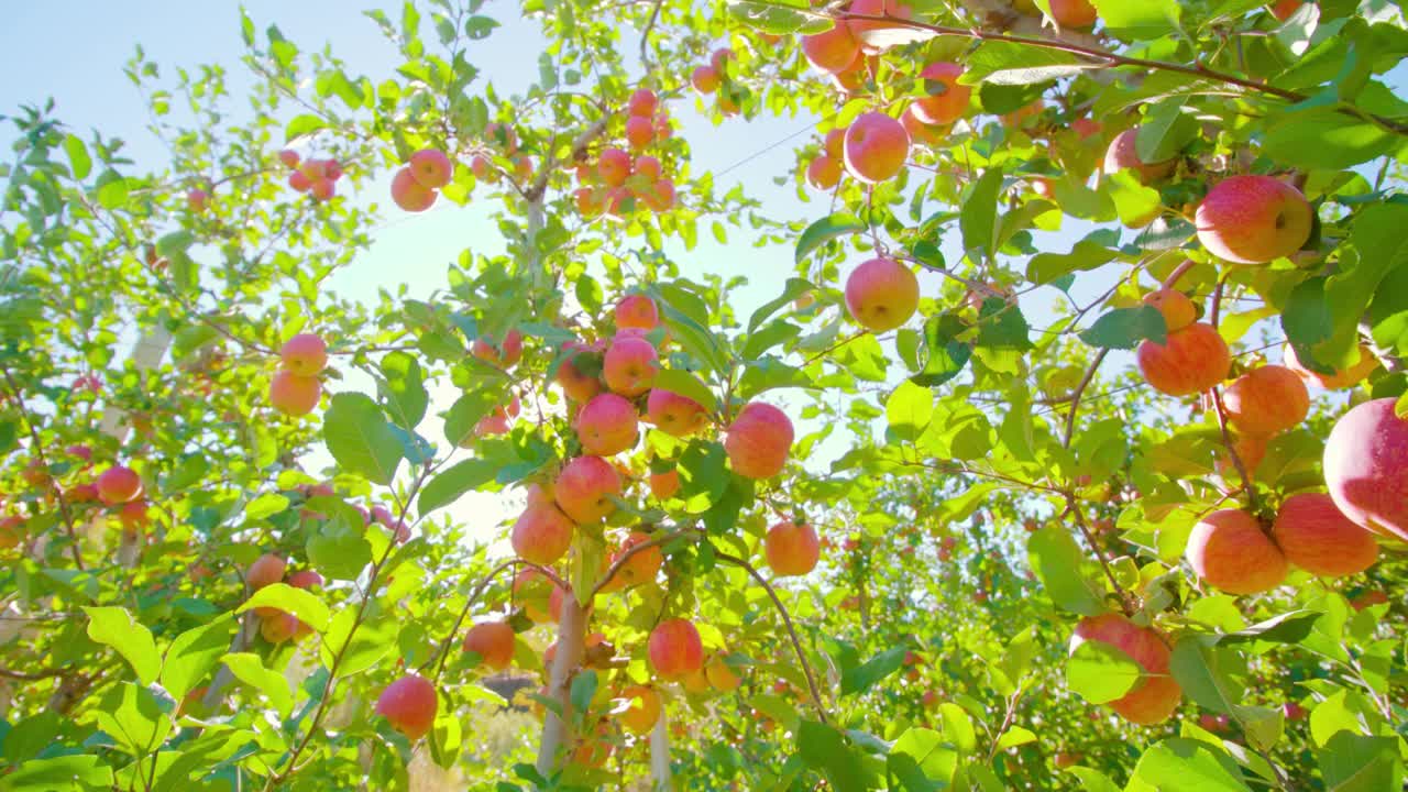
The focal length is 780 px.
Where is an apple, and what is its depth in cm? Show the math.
Position in the image: (1253, 220)
Endpoints: (1195, 221), (1313, 217)
Size in pixels = sqrt((1313 - 1195)**2 + (221 - 217)**2) = 118 px
Physical size ~ 8.8 cm
Distance from the camera = focal length * physical size / size in pixels = 780 * 8.8 / 118 = 58.2 cm
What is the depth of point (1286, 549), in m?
0.650
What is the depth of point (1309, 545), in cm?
63.2
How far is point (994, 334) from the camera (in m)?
0.640
